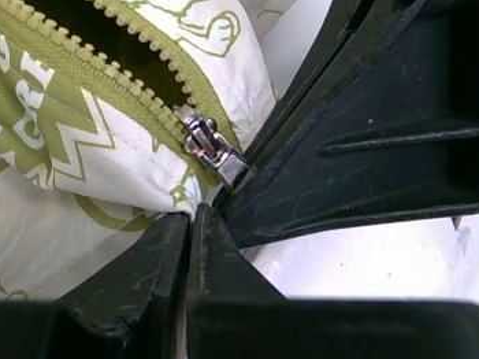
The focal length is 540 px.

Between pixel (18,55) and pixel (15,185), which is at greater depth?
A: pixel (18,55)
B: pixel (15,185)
B
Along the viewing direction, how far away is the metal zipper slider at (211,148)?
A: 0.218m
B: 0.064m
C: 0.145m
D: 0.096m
C
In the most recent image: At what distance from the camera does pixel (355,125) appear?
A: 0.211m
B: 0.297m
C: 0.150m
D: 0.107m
C
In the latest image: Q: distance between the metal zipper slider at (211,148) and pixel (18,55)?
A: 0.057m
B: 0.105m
A
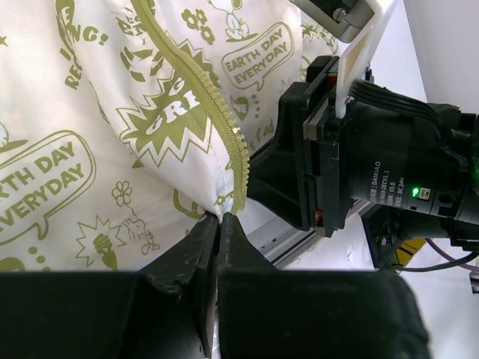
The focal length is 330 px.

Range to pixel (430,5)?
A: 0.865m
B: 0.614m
B
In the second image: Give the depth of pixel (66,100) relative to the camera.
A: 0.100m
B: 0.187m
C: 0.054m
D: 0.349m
B
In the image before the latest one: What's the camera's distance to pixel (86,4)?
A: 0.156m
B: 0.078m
A
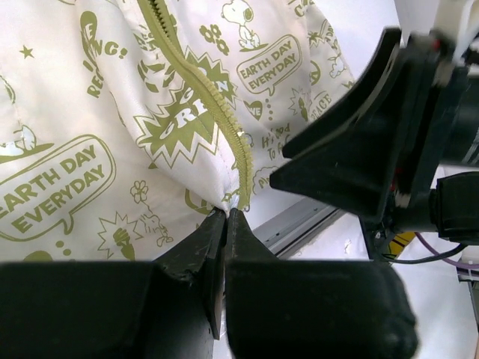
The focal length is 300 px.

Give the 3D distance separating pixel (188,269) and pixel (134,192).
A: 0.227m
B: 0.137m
B
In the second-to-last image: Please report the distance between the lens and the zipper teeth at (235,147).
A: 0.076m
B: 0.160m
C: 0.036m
B
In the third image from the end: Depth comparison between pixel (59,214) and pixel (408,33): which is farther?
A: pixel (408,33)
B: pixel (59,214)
B
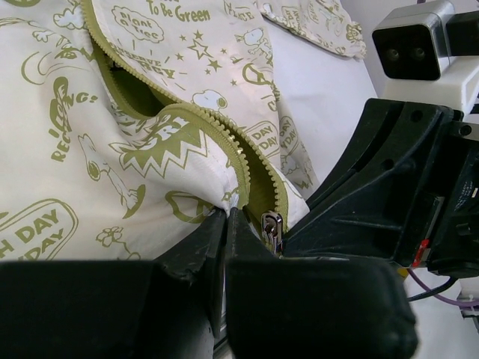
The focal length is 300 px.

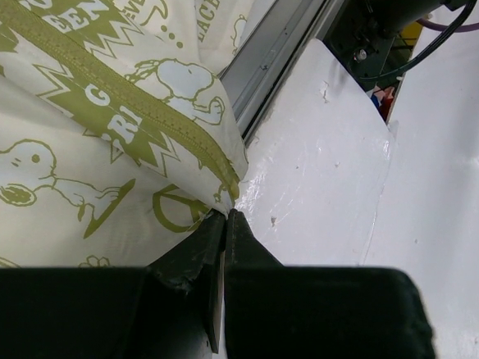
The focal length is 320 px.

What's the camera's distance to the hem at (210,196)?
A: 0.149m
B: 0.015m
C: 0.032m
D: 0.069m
A
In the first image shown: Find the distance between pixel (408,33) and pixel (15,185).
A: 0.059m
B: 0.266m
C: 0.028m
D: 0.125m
D
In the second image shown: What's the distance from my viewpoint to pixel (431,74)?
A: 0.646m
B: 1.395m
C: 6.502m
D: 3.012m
A
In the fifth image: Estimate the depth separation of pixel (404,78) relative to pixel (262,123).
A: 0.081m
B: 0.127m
B
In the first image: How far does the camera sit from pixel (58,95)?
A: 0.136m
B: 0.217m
A
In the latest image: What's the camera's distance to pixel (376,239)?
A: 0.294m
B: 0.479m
A
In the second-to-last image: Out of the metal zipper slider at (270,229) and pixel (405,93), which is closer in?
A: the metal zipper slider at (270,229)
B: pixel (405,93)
A
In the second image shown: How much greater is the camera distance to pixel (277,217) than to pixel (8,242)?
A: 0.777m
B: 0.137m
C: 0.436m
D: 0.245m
B
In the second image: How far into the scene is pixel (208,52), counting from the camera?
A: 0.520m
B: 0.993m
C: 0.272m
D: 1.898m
C
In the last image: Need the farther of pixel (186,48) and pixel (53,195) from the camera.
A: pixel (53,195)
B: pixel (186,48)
B
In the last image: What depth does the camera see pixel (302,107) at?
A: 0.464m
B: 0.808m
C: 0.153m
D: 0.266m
D
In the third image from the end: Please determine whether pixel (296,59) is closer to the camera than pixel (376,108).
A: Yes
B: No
B
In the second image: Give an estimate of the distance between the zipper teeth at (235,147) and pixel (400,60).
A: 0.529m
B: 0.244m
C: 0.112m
A
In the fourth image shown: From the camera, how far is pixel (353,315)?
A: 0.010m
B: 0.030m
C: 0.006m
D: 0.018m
B
